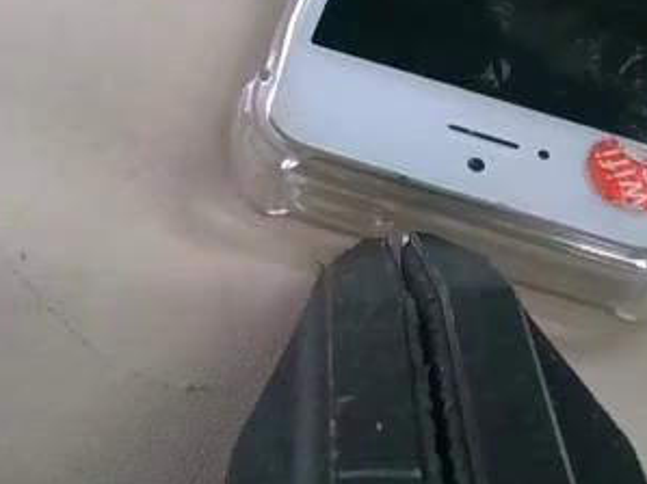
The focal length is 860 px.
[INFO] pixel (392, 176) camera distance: 100 mm
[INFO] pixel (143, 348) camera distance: 98 mm
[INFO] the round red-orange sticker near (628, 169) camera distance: 104 mm
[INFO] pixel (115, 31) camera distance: 117 mm
